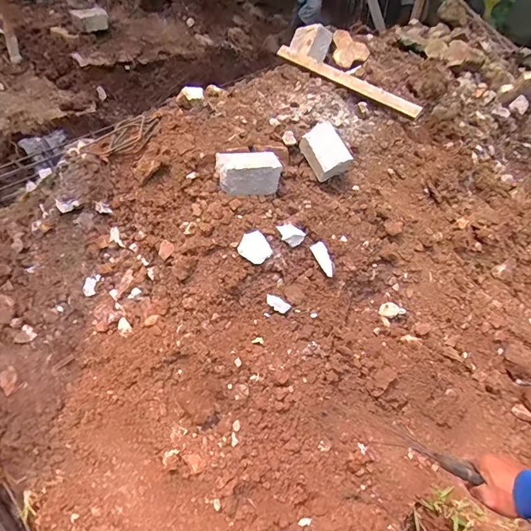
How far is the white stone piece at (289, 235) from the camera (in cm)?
115.0
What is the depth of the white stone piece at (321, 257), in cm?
115.5
